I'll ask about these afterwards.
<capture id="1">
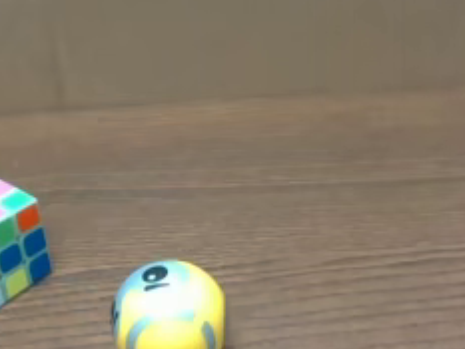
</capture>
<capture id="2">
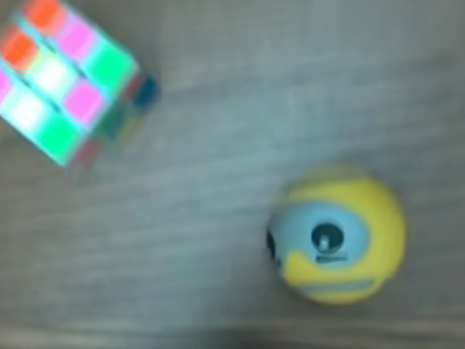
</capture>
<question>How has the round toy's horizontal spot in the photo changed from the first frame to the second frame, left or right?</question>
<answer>right</answer>
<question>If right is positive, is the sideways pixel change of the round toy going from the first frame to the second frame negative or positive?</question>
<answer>positive</answer>
